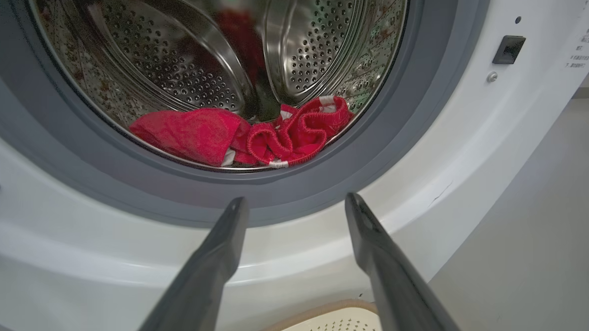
How far is the spot at pixel (x=552, y=28) from where the picture was taken?
a. 155 millimetres
b. 77 millimetres
c. 38 millimetres
d. 312 millimetres
a
How far is the spot at pixel (x=469, y=86) from where the picture was taken?
a. 284 millimetres
b. 183 millimetres
c. 441 millimetres
d. 118 millimetres
b
How far is the spot at pixel (x=201, y=153) from where the picture was taken?
a. 234 millimetres
b. 136 millimetres
a
How far is the spot at pixel (x=132, y=209) from where the picture was taken?
a. 117 millimetres
b. 182 millimetres
b
How far is the spot at pixel (x=427, y=194) from where the picture was taken?
a. 250 millimetres
b. 131 millimetres
a
How far is the spot at pixel (x=439, y=78) from where the picture was taken?
a. 344 millimetres
b. 171 millimetres
b
What's the range from the camera to the spot at pixel (x=310, y=317)?
a. 161 millimetres
b. 313 millimetres
b
distance the spot at pixel (x=310, y=317) and the spot at pixel (x=552, y=28)
a. 375 millimetres
b. 1319 millimetres
c. 703 millimetres
d. 200 millimetres
a
